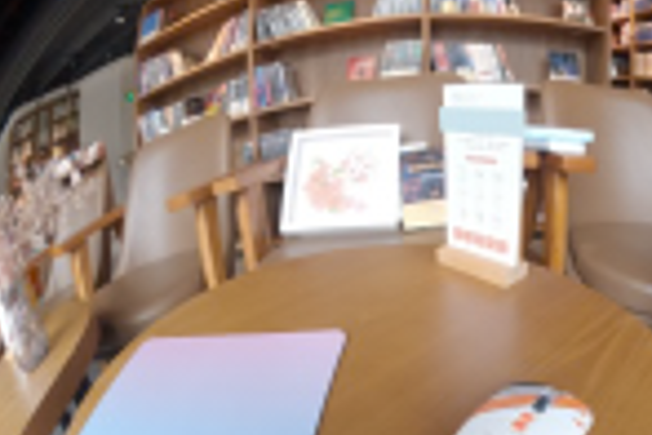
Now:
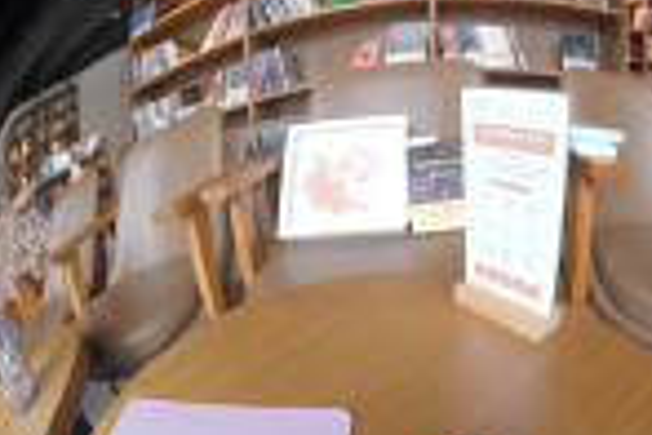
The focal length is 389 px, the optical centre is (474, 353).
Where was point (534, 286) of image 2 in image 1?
[502, 241]
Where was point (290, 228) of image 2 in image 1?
[291, 224]
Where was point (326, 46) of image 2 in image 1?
[325, 62]
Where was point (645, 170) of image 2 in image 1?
[620, 173]
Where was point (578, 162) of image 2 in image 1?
[551, 157]
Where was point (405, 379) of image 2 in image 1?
[392, 312]
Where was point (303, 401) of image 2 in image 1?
[304, 329]
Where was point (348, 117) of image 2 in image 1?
[346, 125]
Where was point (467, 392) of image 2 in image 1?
[444, 320]
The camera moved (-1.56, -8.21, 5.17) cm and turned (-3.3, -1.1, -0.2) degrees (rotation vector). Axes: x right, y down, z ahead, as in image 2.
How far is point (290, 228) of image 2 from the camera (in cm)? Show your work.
Match in image 1: (291, 224)
Lens distortion: too large to triangulate
Depth by eye ≈ 75.9 cm
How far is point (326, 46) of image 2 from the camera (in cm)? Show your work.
Match in image 1: (325, 62)
Lens distortion: too large to triangulate
Depth by eye ≈ 135.5 cm
